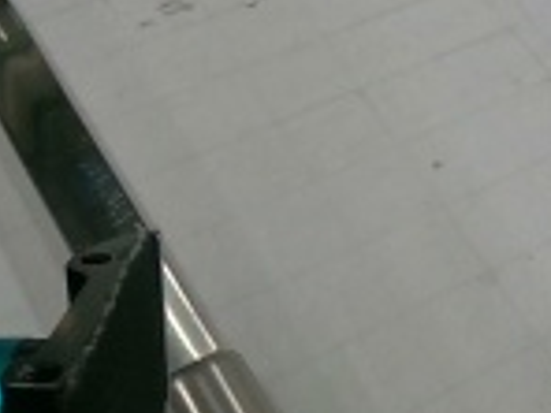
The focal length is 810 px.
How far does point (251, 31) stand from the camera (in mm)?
219

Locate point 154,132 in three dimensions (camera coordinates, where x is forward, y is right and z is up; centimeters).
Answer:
(20.0, -3.0, 1.8)

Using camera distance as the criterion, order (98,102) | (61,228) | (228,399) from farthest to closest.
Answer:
1. (98,102)
2. (61,228)
3. (228,399)

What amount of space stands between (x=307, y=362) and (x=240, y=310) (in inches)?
0.74

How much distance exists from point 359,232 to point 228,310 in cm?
3.6

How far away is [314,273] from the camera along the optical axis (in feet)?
0.594

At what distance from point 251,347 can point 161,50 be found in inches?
3.40

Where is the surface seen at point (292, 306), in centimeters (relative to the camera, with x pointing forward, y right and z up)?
(17.6, 0.4, -2.2)

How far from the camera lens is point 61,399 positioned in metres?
0.068

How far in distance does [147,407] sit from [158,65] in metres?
0.133

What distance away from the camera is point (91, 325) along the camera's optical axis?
7.9 cm

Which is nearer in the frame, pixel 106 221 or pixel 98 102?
pixel 106 221

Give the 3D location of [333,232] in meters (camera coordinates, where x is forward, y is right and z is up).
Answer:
(0.186, 0.013, -0.006)

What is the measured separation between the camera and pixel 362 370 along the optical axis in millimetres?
169

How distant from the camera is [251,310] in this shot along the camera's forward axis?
176mm

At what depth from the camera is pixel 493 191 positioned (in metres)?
0.193

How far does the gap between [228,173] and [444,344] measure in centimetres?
6.5

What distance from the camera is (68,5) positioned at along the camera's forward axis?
22.2cm

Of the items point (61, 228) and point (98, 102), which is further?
point (98, 102)

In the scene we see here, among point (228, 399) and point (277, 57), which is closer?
point (228, 399)

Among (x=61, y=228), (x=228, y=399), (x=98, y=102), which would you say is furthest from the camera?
(x=98, y=102)

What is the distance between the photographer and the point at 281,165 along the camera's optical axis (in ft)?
0.644

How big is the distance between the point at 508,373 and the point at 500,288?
2.0 cm
